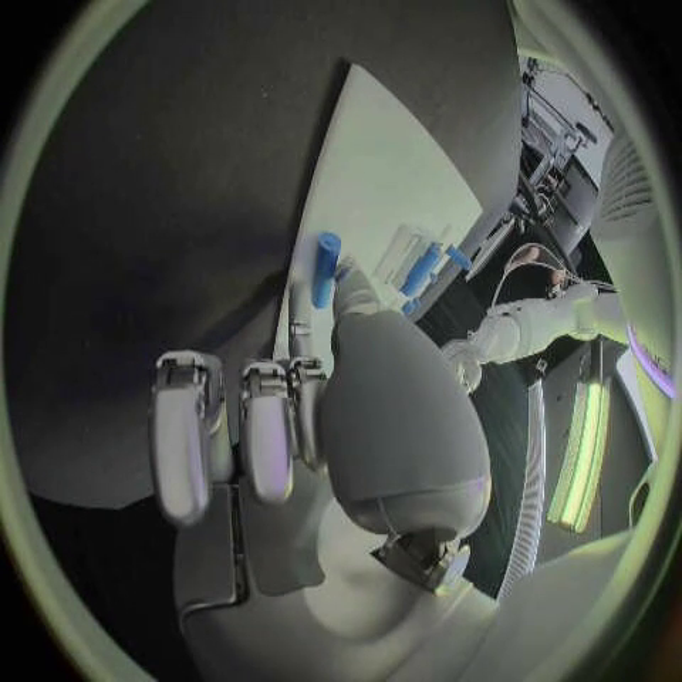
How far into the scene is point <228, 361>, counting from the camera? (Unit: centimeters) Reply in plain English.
Point <228, 361> appears at a camera distance of 14.6 cm.
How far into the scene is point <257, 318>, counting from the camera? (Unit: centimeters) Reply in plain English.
Point <257, 318> appears at a camera distance of 13.6 cm.
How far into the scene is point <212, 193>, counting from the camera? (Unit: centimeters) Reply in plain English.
Point <212, 193> appears at a camera distance of 5.9 cm.
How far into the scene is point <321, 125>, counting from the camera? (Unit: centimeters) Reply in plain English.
Point <321, 125> appears at a camera distance of 6.5 cm.
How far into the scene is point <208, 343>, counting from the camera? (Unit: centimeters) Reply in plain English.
Point <208, 343> appears at a camera distance of 11.6 cm.
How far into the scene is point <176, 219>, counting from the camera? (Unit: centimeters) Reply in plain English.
Point <176, 219> appears at a camera distance of 5.5 cm.
